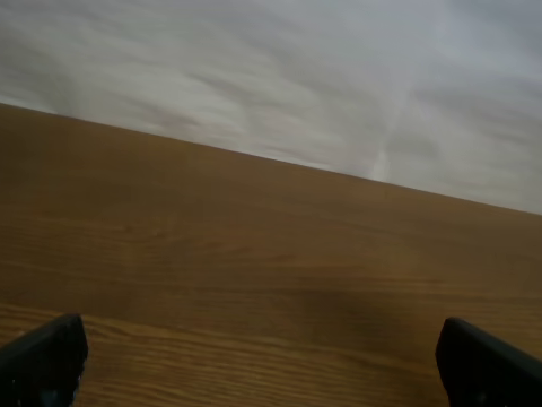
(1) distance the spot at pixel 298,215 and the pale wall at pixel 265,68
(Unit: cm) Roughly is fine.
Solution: 24 centimetres.
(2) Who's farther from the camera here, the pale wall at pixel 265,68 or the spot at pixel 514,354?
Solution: The pale wall at pixel 265,68.
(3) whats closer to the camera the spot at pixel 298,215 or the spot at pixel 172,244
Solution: The spot at pixel 172,244.
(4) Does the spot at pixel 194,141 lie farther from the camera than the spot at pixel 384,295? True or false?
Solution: True.
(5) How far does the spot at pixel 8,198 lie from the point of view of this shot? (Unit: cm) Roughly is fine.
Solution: 38 centimetres.
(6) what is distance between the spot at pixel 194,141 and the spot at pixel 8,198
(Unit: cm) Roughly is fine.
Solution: 31 centimetres.
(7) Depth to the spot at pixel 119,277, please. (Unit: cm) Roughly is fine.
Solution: 32 centimetres.
